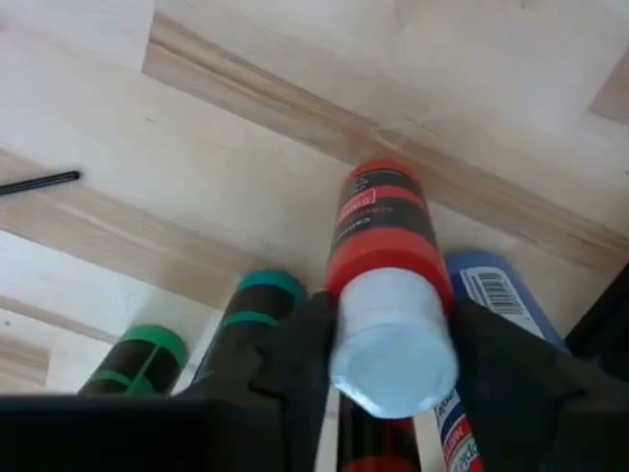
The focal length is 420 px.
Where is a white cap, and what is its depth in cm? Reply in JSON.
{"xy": [393, 359], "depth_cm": 8.6}
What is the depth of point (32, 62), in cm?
15.3
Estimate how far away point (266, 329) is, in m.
0.161
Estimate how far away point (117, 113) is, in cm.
16.0
